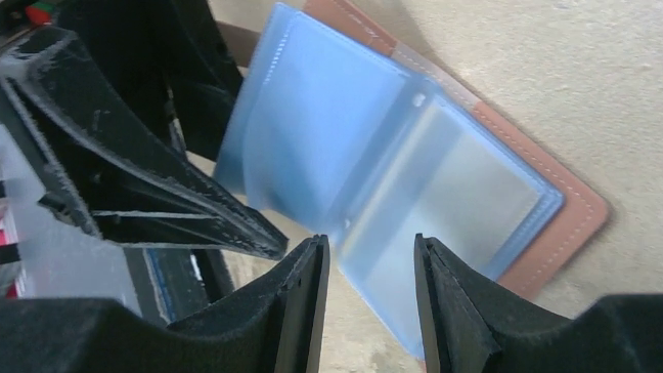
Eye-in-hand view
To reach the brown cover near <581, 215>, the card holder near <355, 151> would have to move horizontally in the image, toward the right.
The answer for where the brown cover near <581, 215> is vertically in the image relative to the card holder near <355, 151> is down.
